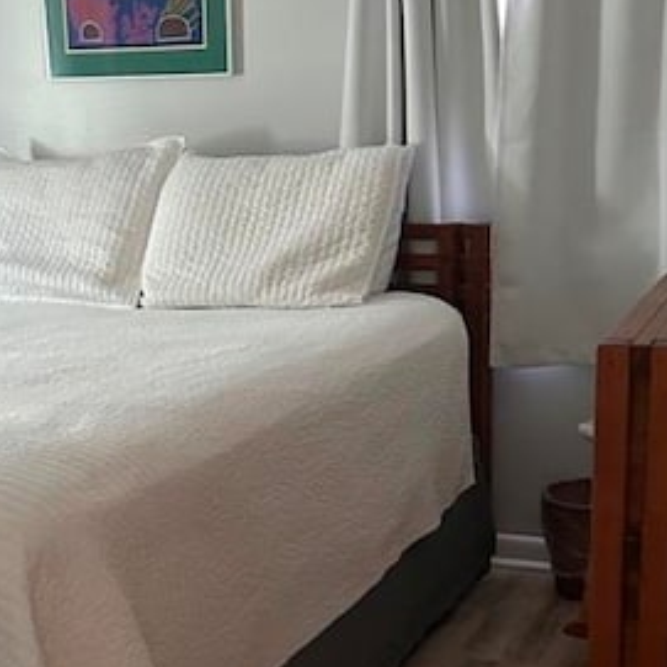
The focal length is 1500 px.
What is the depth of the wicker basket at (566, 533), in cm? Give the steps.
Edge pixels: (566, 479), (566, 602)
True size ~ 29.5 cm
Size in the image = 602 - 479 = 123 px
Distance = focal length * true size / size in the image = 1500 * 29.5 / 123 = 359.8 cm
